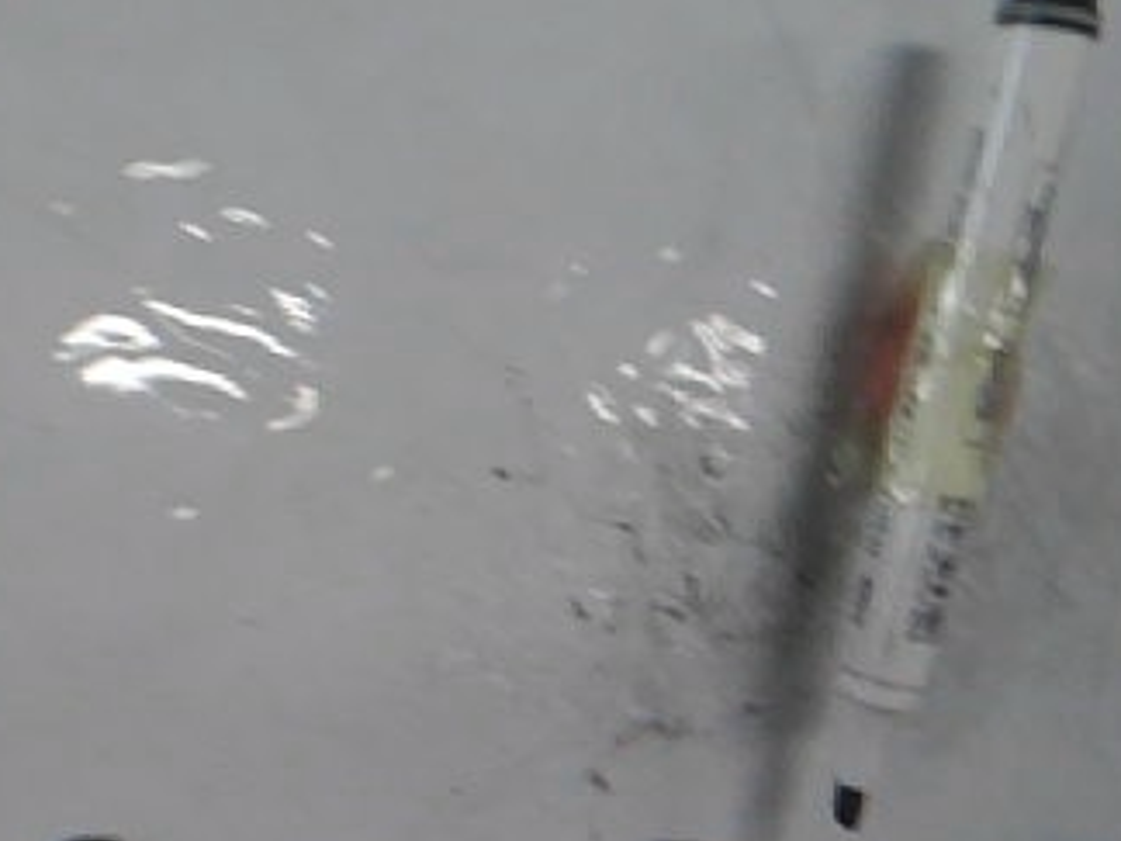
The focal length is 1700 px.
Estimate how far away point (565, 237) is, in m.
0.258
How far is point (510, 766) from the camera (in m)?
0.269
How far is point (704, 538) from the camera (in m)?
0.278
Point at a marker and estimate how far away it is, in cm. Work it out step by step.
Pixel: (984, 271)
Edges: (896, 385), (1011, 411)
Apparent size = √((1011 - 896)² + (411 - 385)²) = 118 px
Actual size ≈ 1.8 cm
Distance from the camera = focal length · actual size / apparent size = 1700 · 1.8 / 118 = 25.9 cm
